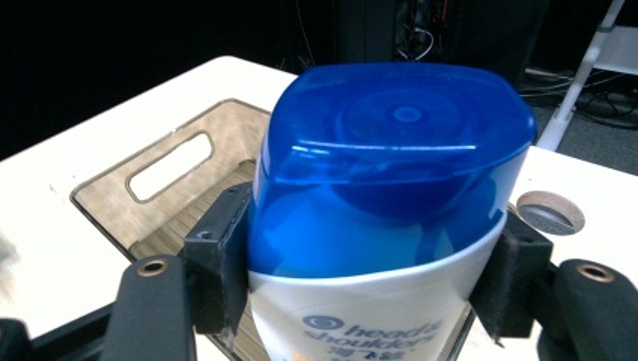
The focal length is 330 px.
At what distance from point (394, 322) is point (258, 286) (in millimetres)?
32

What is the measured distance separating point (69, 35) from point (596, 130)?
5.753 feet

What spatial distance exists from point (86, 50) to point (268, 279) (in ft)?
3.231

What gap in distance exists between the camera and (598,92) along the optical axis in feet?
4.690

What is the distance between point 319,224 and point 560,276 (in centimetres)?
4.7

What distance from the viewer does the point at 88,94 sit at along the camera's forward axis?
84.4 centimetres

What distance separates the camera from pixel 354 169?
5.6 centimetres

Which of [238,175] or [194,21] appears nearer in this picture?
[238,175]

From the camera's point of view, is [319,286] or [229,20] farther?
[229,20]

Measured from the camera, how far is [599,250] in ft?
0.793

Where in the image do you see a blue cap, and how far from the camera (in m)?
(391,187), 0.055 m

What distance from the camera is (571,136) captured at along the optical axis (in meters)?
1.256

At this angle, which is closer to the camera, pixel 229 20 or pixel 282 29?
pixel 229 20

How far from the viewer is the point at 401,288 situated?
0.214 ft

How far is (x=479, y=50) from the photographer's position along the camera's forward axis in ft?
3.980

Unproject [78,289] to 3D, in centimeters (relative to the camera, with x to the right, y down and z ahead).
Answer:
(-19.6, 8.9, 26.5)

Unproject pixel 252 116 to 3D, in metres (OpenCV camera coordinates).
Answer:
(-0.062, -0.060, 0.308)

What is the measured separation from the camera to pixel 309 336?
7.7 cm
